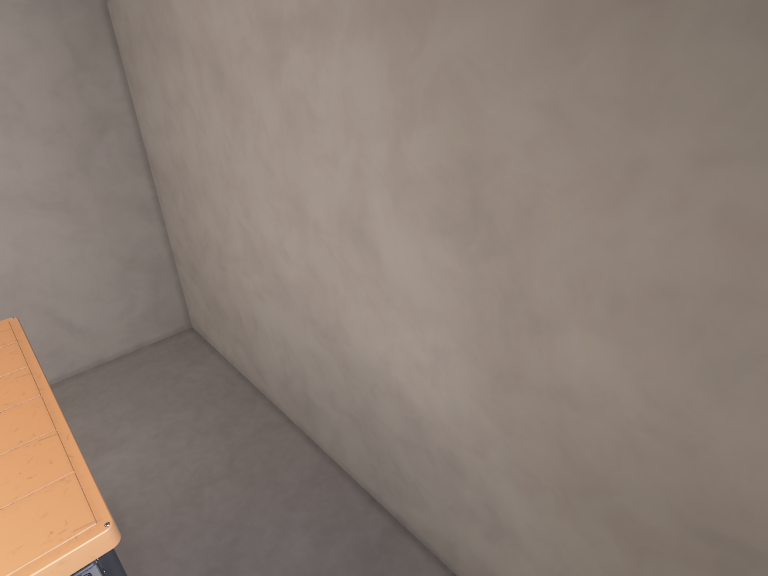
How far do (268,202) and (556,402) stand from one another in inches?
50.20

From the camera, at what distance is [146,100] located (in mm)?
2439

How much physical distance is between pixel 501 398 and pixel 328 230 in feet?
2.552

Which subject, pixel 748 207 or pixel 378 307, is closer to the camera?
pixel 748 207

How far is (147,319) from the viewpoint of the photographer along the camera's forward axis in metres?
3.075

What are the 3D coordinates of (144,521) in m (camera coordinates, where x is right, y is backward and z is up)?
(-1.015, -2.011, -0.989)

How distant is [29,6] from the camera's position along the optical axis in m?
2.183

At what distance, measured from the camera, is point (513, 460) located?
132.1 centimetres

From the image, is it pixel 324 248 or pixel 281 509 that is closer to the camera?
pixel 324 248

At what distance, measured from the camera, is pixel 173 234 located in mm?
2893

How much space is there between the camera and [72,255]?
2653 millimetres

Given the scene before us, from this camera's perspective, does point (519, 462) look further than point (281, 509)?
No

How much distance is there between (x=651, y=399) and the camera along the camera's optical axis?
951 mm

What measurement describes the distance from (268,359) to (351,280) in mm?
1044

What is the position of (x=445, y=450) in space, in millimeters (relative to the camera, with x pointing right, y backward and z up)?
(201, -1549, -530)

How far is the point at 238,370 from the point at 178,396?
359 millimetres

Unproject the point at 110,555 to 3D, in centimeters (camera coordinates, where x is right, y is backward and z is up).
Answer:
(-64.3, -111.6, -62.9)

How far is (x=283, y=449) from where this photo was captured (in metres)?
2.336

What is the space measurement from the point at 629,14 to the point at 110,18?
2598mm

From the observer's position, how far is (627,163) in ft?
2.718

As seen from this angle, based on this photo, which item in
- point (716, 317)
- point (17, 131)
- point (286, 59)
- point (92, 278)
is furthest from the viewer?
point (92, 278)

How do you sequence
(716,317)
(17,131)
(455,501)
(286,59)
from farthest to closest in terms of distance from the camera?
(17,131) → (455,501) → (286,59) → (716,317)

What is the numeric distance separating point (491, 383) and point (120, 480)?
6.162ft
